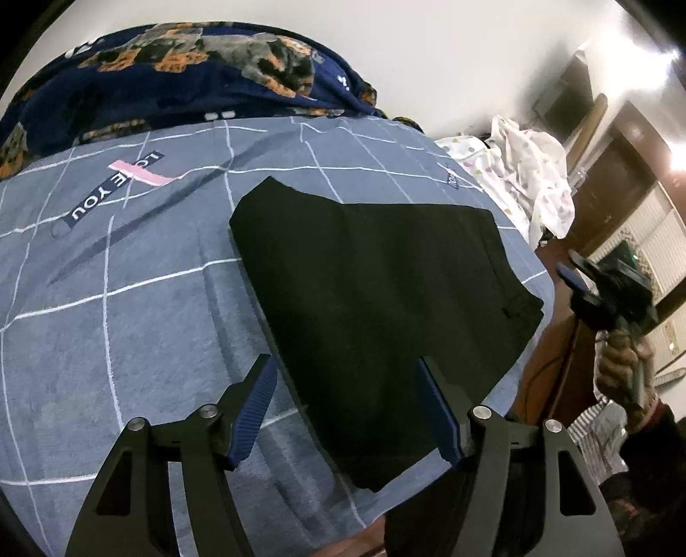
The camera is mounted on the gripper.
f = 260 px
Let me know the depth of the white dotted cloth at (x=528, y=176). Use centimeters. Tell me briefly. The white dotted cloth at (x=528, y=176) sits about 78.5 cm away.
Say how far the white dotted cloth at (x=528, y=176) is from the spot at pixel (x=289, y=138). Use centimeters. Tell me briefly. It's about 95.8 cm.
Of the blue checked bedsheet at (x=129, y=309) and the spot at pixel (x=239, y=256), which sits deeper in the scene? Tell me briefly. the spot at pixel (x=239, y=256)
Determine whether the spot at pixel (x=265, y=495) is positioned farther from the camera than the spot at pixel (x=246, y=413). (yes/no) Yes
